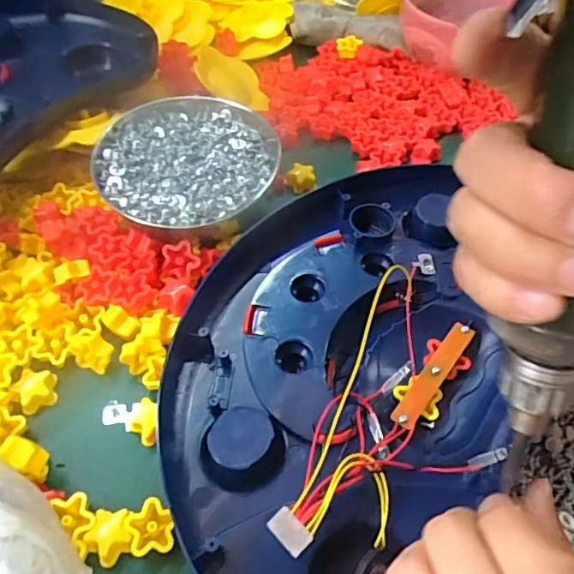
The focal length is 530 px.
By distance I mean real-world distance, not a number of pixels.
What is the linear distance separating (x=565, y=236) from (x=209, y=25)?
48.0cm

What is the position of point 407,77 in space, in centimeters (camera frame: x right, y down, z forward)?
(11.7, -20.3, 51.4)

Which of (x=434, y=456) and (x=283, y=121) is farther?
(x=283, y=121)

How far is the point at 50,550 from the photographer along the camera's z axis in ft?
0.689

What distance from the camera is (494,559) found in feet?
0.556

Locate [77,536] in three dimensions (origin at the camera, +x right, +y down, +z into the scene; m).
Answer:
(-0.103, 0.123, 0.261)

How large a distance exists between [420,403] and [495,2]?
0.466 meters

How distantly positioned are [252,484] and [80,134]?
0.926 feet

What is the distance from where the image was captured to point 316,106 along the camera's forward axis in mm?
477

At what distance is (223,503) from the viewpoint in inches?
10.09

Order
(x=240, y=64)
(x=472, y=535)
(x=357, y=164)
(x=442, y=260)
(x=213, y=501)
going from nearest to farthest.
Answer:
(x=472, y=535) < (x=213, y=501) < (x=442, y=260) < (x=357, y=164) < (x=240, y=64)

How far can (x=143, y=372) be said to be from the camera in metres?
0.325

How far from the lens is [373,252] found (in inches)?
13.81

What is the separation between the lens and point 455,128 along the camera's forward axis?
47.6 centimetres

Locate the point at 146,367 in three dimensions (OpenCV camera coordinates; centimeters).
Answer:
(-8.6, 4.9, 32.3)

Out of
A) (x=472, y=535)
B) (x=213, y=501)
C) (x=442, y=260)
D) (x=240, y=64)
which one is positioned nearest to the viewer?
(x=472, y=535)

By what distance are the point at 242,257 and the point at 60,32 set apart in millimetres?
285

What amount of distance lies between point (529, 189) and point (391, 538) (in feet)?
0.591

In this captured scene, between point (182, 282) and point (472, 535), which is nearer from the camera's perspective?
point (472, 535)

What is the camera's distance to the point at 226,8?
21.21 inches

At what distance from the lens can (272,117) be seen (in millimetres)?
471

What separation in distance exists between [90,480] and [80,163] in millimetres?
244
